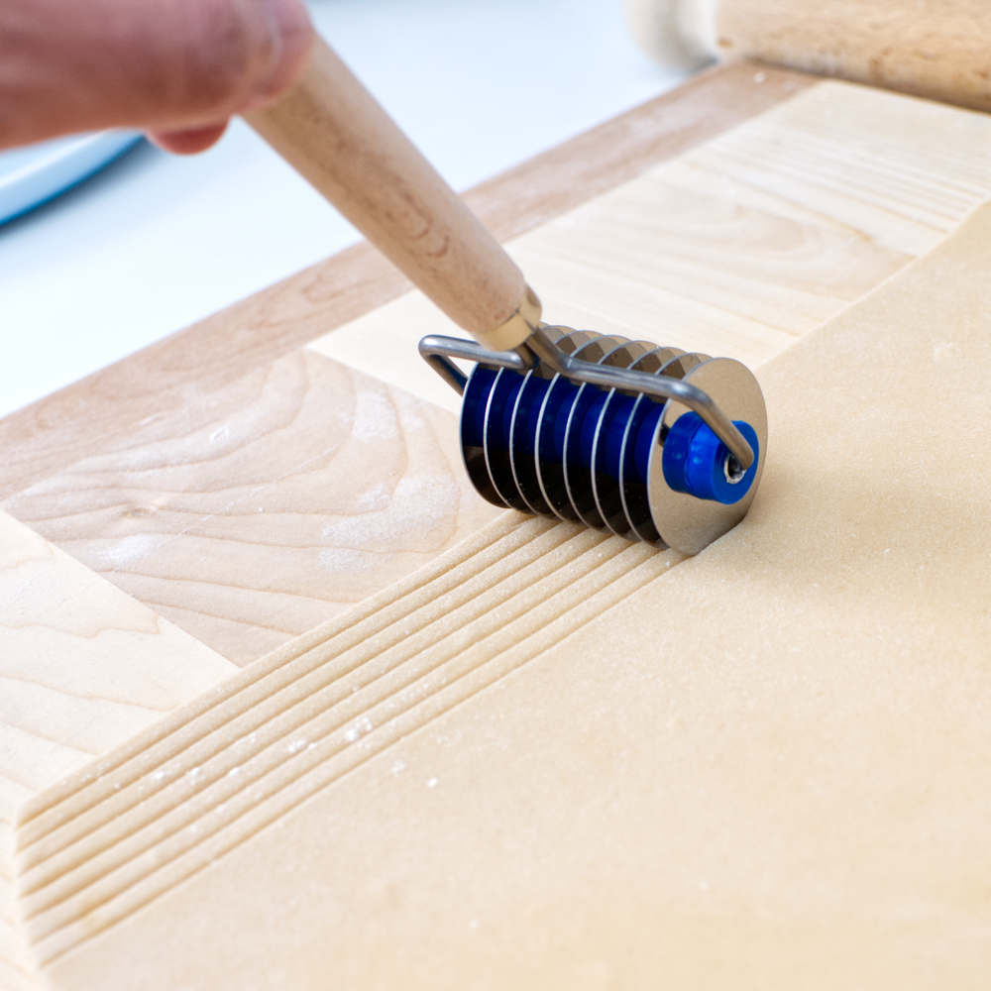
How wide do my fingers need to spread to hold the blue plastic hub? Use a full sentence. The blue plastic hub is roughly 19 millimetres across.
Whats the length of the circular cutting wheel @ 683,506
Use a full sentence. Measured along its longest side, the circular cutting wheel @ 683,506 is about 40 millimetres.
